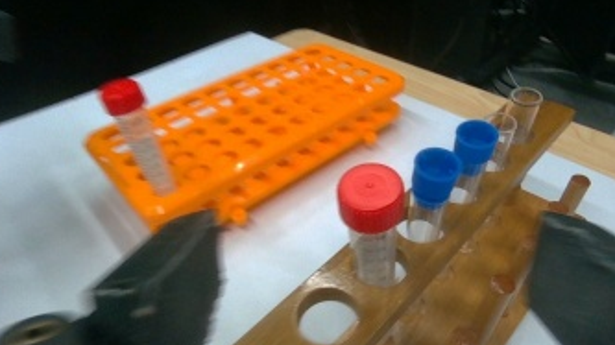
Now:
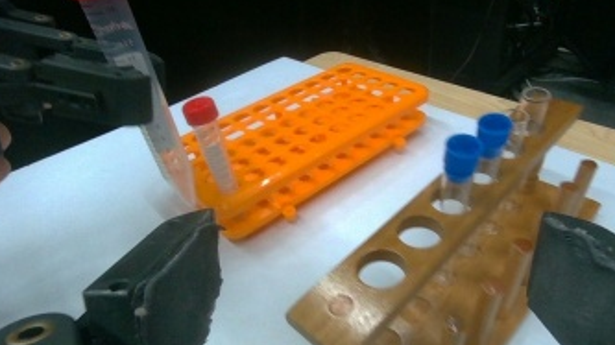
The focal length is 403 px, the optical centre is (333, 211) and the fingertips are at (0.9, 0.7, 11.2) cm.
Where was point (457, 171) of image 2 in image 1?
[428, 195]
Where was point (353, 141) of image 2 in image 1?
[318, 134]
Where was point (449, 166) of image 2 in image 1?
[419, 190]
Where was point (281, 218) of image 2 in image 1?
[230, 223]
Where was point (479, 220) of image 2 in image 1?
[453, 249]
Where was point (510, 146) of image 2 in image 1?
[494, 157]
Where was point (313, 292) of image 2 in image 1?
out of view
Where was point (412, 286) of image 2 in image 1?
[367, 337]
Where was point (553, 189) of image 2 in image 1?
[536, 201]
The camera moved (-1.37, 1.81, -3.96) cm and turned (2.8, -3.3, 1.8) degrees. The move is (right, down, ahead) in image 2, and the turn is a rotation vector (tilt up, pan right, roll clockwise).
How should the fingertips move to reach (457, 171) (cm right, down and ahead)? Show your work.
Same point in image 1: (428, 195)
Lens distortion: small
With the camera's turn undone = (428, 195) rotated by (-2.8, 3.3, -1.8) degrees = (453, 211)
Disparity in y = 211 - 171 = 40 px
Pixels from centre = 211 - 211 = 0 px
Depth = (focal length * move down - pixels from centre * move ahead) / disparity = (403 * 1.81 - 0 * (-3.96)) / 40 = (729.43 - 0) / 40 = 729.43 / 40 = 18.2 cm
Right of the camera = (x - centre x) * depth / focal length = (457 - 333) * 18.2 / 403 = 5.6 cm
Down from the camera = (y - centre y) * depth / focal length = (171 - 211) * 18.2 / 403 = -1.8 cm
Offset = (right, down, depth) - fingertips = (5.6, -1.8, 18.2) - (0.9, 0.7, 11.2) = (4.7, -2.5, 7.0) cm
Between the fingers? no
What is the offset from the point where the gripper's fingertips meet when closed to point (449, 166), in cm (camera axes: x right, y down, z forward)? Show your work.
Same point in image 1: (419, 190)
Lens distortion: small
With the camera's turn undone = (419, 190) rotated by (-2.8, 3.3, -1.8) degrees = (443, 206)
Disparity in y = 206 - 166 = 40 px
Pixels from centre = 206 - 211 = -5 px
Depth = (focal length * move down - pixels from centre * move ahead) / disparity = (403 * 1.81 - (-5) * (-3.96)) / 40 = (729.43 - 19.8) / 40 = 709.63 / 40 = 17.7 cm
Right of the camera = (x - centre x) * depth / focal length = (449 - 333) * 17.7 / 403 = 5.1 cm
Down from the camera = (y - centre y) * depth / focal length = (166 - 211) * 17.7 / 403 = -2.0 cm
Offset = (right, down, depth) - fingertips = (5.1, -2.0, 17.7) - (0.9, 0.7, 11.2) = (4.2, -2.7, 6.5) cm
Between the fingers? no
